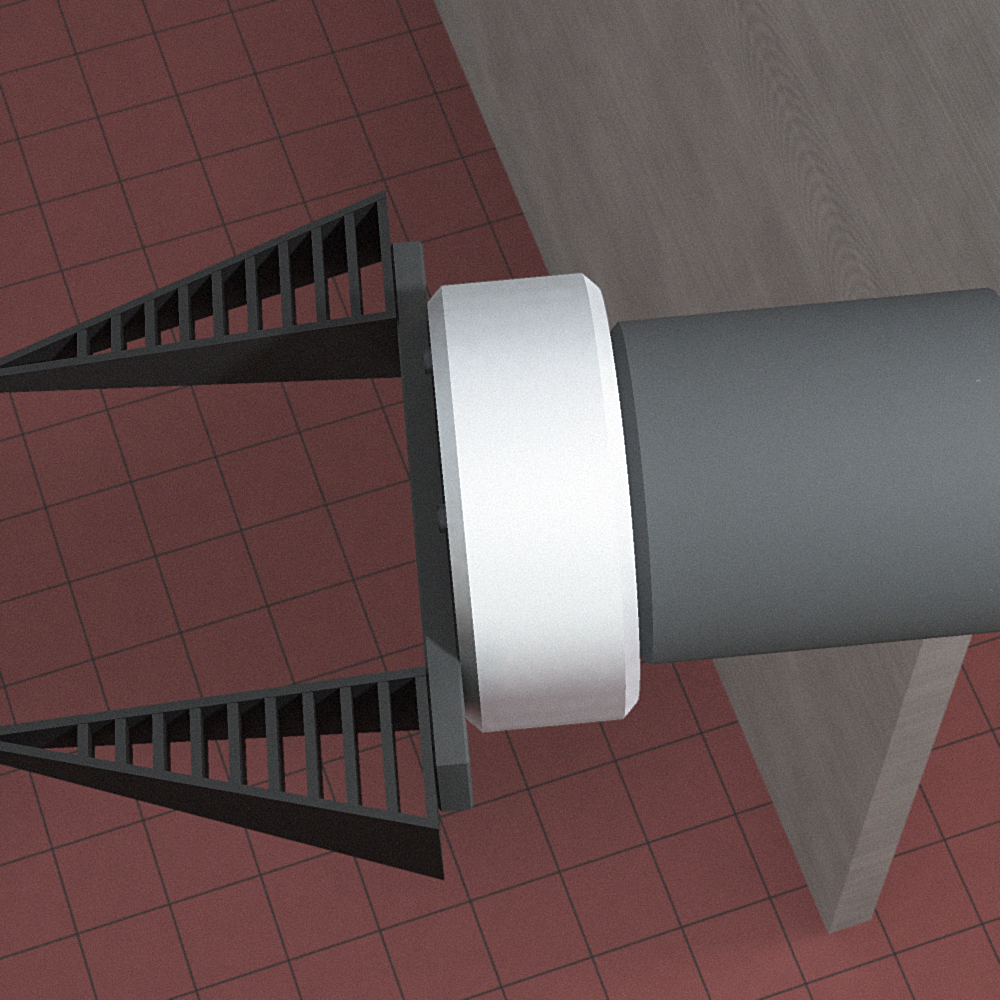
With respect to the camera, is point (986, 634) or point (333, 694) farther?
point (986, 634)

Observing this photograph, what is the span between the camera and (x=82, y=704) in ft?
4.290

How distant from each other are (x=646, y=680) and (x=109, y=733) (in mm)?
834

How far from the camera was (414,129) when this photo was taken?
57.45 inches

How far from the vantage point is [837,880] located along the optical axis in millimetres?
1215

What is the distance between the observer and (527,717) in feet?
1.649

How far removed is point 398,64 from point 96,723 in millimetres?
1022

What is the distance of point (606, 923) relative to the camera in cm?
126.1

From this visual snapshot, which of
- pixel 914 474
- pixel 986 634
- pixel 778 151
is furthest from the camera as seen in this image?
pixel 986 634

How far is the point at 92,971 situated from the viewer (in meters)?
1.248

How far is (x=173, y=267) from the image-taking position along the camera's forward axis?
141.9 centimetres

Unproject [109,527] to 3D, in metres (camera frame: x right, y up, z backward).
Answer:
(-0.183, -0.013, -1.350)

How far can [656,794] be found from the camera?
128.9cm

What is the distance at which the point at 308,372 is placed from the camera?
21.35 inches

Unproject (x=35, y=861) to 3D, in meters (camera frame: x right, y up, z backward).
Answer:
(-0.205, -0.159, -1.272)

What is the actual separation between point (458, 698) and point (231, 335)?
0.091 metres

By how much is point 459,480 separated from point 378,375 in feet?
0.237

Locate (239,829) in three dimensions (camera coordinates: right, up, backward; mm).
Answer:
(-115, -146, -1280)

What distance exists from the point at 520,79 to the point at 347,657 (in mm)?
282

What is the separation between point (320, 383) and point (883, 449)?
36.01 inches

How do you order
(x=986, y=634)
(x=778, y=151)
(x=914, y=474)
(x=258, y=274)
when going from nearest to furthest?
(x=914, y=474)
(x=258, y=274)
(x=778, y=151)
(x=986, y=634)

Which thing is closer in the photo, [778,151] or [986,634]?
[778,151]
